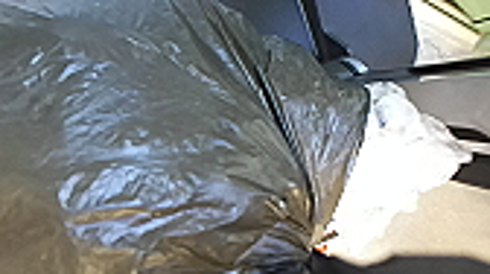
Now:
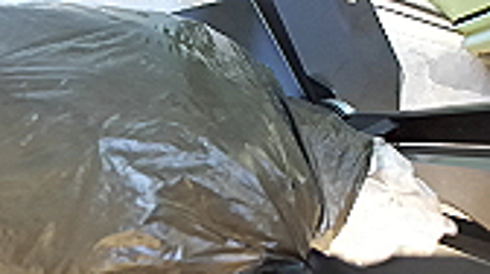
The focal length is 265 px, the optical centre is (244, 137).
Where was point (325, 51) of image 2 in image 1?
[346, 10]
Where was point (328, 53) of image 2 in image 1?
[349, 13]
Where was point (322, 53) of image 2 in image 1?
[343, 12]
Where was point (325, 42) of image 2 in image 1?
[348, 0]
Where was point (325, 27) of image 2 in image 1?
out of view
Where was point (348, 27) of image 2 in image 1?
out of view
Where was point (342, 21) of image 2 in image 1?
out of view
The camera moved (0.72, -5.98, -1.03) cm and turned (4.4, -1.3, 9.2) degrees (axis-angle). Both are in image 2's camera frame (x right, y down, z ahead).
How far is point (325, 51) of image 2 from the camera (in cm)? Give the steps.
In image 1: (346, 10)
Lens distortion: small
Without the rotation = (346, 10) rotated by (-4.4, 1.3, -9.2) degrees = (330, 19)
Disparity in y = 19 - 51 = -32 px
Pixels from centre = 19 - 137 = -118 px
Depth = (focal length × move down - pixels from centre × move ahead) / disparity = (265 × (-5.98) - (-118) × (-1.03)) / (-32) = (-1584.7 - 121.54) / (-32) = -1706.24 / (-32) = 53.3 cm
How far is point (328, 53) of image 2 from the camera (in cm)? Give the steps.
In image 1: (349, 13)
Lens distortion: small
Without the rotation = (349, 13) rotated by (-4.4, 1.3, -9.2) degrees = (333, 21)
Disparity in y = 21 - 53 = -32 px
Pixels from centre = 21 - 137 = -116 px
Depth = (focal length × move down - pixels from centre × move ahead) / disparity = (265 × (-5.98) - (-116) × (-1.03)) / (-32) = (-1584.7 - 119.48) / (-32) = -1704.18 / (-32) = 53.3 cm
